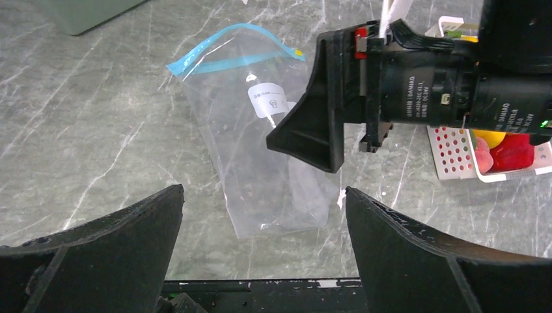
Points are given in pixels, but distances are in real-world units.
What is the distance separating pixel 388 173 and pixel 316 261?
0.658 ft

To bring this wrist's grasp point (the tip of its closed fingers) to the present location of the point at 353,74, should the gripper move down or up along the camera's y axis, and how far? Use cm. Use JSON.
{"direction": "up", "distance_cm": 7.6}

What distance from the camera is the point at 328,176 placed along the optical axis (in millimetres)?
451

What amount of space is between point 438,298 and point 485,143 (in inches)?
21.16

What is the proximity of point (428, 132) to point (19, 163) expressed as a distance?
631 millimetres

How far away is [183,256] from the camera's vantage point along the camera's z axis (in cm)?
36.3

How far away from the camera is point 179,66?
0.332m

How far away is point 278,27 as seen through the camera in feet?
1.558

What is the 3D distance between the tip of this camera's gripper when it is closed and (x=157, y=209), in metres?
0.054

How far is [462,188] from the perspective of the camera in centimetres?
54.0

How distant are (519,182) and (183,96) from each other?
69.9 centimetres

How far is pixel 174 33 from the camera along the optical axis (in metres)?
0.414

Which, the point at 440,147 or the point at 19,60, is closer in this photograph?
the point at 19,60

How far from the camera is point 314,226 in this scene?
330 mm

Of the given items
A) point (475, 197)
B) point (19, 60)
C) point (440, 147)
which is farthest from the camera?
point (475, 197)

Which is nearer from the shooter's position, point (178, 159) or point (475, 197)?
point (178, 159)

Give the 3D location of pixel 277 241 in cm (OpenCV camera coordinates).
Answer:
(0.3, 12.0, 40.6)

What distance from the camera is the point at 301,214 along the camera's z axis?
327 mm

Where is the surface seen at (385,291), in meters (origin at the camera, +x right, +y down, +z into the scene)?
(0.038, 0.045, 0.095)

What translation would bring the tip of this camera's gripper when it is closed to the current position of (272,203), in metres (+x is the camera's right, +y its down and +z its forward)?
(0.002, 0.048, 0.265)

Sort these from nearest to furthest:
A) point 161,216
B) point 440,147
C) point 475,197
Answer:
1. point 161,216
2. point 440,147
3. point 475,197

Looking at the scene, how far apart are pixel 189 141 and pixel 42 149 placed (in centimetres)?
17.2

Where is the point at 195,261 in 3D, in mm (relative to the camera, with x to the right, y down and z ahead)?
(-104, 135, 366)

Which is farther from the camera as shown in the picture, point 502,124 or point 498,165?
point 498,165

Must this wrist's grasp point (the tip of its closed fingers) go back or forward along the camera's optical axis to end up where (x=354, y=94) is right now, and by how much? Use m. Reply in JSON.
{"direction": "forward", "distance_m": 0.056}

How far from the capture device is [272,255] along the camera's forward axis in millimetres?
400

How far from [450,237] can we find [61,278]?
0.339ft
